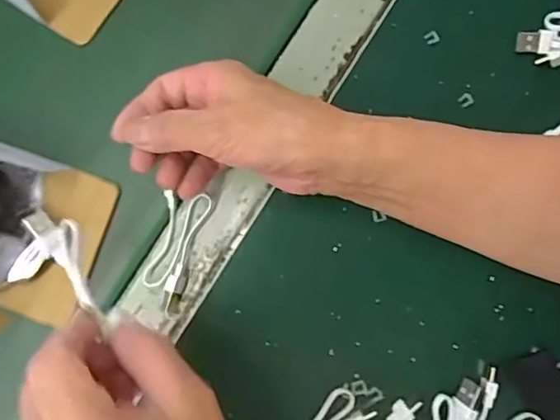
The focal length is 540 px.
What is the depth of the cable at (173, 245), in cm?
33.0
